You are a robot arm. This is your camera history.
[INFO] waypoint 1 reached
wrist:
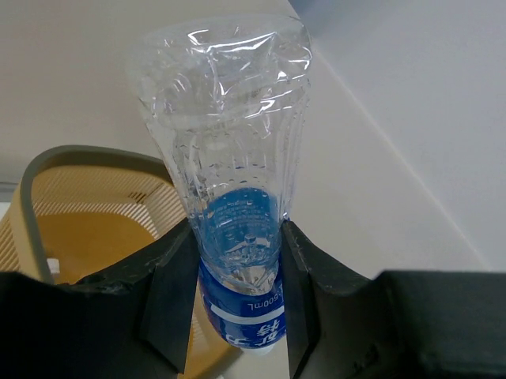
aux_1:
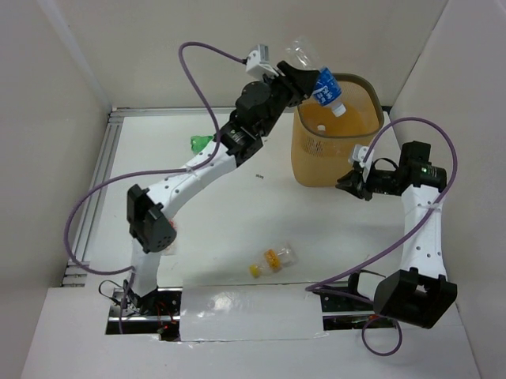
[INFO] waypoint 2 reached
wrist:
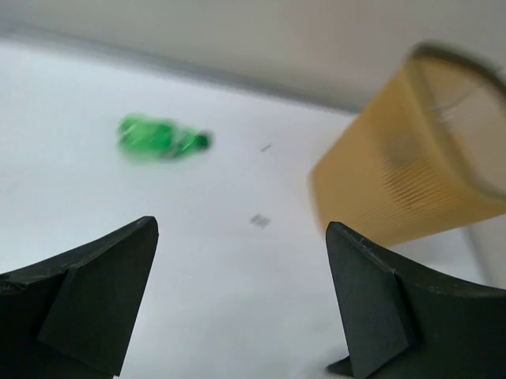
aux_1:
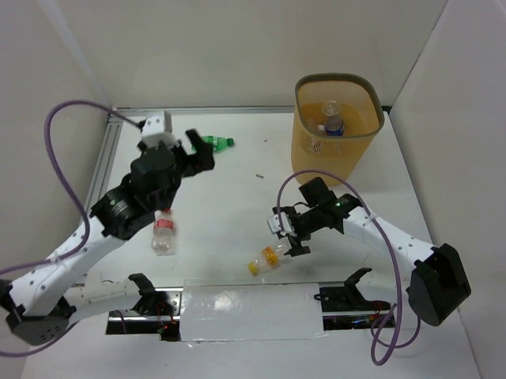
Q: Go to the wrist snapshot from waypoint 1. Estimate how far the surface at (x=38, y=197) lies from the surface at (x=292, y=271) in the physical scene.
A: Approximately 31.9cm.
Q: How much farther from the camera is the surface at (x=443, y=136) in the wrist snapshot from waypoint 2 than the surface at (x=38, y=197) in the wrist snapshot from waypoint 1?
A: 4.7cm.
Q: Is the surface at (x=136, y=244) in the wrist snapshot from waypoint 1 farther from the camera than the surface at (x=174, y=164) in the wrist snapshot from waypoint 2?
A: No.
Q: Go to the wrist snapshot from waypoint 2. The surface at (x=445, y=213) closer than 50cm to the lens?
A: Yes.
